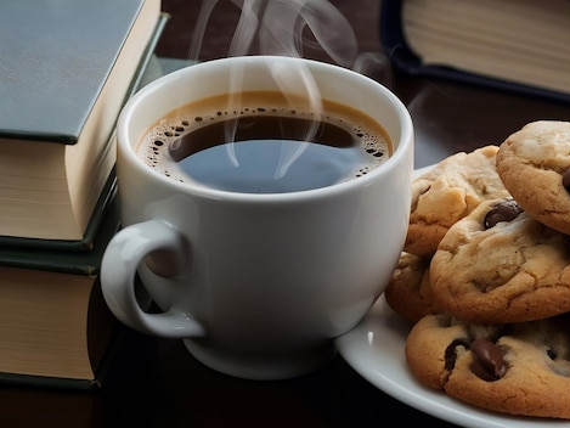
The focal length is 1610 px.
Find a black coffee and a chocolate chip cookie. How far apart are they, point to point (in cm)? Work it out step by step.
Black coffee: at (264, 144), depth ≈ 50.9 cm
Chocolate chip cookie: at (514, 366), depth ≈ 45.4 cm
Gap in the image plane ≈ 9.9 cm
Depth gap = 50.9 − 45.4 = 5.5 cm
Straight-line distance = √(gap in the image plane² + depth gap²) = √(9.9² + 5.5²) = 11.3 cm
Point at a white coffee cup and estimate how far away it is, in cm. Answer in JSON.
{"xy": [257, 241], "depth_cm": 45.5}
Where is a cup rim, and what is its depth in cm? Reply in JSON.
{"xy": [285, 196], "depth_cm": 45.0}
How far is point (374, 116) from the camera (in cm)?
51.5
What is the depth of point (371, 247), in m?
0.47
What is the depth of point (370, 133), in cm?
51.6
